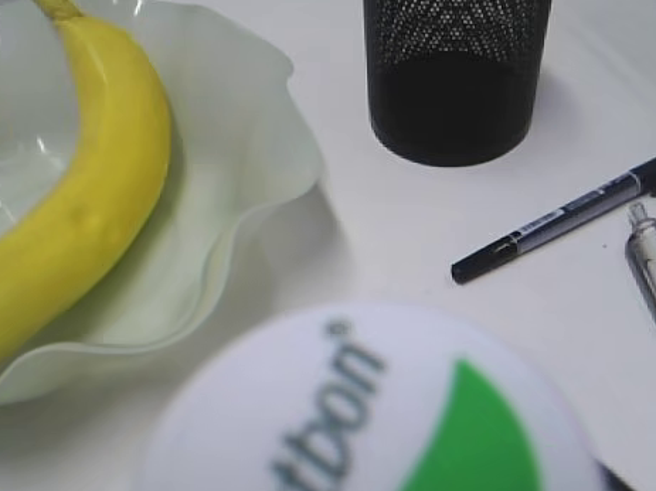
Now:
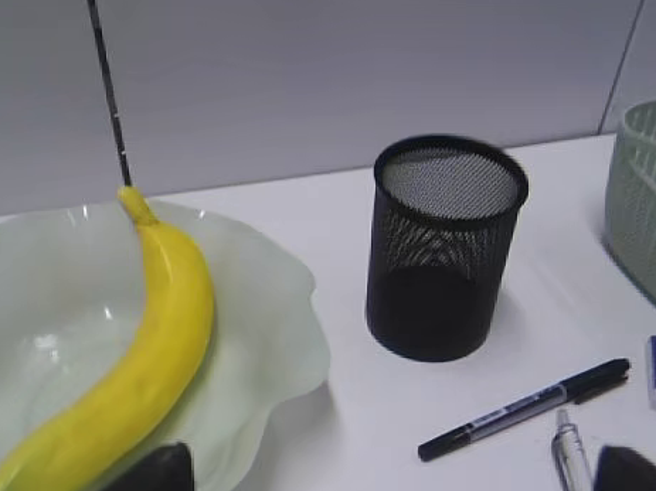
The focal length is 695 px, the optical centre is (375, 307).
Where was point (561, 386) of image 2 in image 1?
[633, 175]
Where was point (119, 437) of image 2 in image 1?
[54, 282]
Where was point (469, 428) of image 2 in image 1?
[516, 236]
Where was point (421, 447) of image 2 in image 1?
[455, 266]
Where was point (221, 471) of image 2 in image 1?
[187, 310]
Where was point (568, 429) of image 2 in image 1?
[648, 225]
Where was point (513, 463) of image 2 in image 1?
[577, 275]
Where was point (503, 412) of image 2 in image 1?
[559, 213]
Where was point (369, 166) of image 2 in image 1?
out of view
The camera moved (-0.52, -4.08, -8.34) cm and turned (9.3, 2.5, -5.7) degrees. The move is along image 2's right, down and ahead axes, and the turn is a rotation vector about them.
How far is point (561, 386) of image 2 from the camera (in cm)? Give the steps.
Same point in image 1: (633, 175)
Lens distortion: small
With the camera's turn undone = (633, 175) rotated by (-9.3, -2.5, 5.7) degrees = (602, 314)
Parallax in y = 314 − 386 = -72 px
Pixels from centre = 314 − 307 = 7 px
Depth = (focal length × move down − pixels from centre × move ahead) / parallax = (695 × (-4.08) − 7 × (-8.34)) / (-72) = (-2835.6 − (-58.38)) / (-72) = -2777.22 / (-72) = 38.6 cm
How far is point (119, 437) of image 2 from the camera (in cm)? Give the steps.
Same point in image 1: (54, 282)
Lens distortion: small
With the camera's turn undone = (54, 282) rotated by (-9.3, -2.5, 5.7) degrees = (14, 362)
Parallax in x = 14 − 119 = -105 px
Pixels from centre = 14 − 375 = -361 px
Depth = (focal length × move right − pixels from centre × move ahead) / parallax = (695 × (-0.52) − (-361) × (-8.34)) / (-105) = (-361.4 − 3010.74) / (-105) = -3372.14 / (-105) = 32.1 cm
